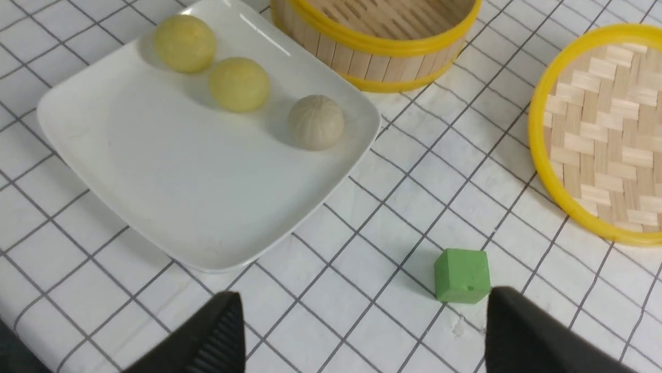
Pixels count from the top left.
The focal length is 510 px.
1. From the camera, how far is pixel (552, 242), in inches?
18.4 in
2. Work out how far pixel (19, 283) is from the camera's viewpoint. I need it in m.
0.376 m
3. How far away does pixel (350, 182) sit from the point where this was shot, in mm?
464 mm
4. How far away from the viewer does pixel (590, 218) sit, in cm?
47.3 cm
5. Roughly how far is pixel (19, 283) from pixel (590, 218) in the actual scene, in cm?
48.3 cm
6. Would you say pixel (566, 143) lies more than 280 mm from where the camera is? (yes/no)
yes
